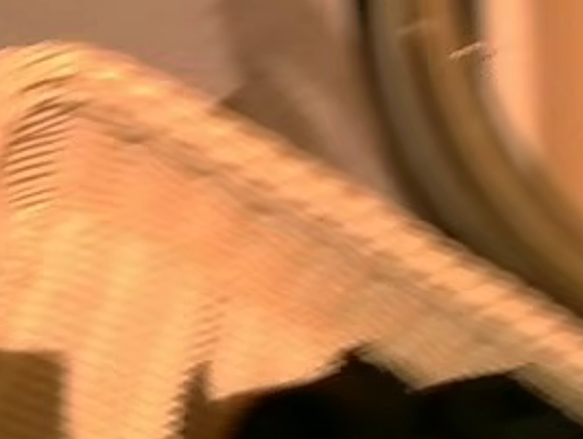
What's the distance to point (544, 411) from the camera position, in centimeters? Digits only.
31.0
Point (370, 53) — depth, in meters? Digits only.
0.374
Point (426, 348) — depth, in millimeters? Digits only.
307
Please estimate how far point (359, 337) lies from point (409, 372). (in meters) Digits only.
0.022
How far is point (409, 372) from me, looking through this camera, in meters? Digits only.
0.314
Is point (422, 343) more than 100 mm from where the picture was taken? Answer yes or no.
yes
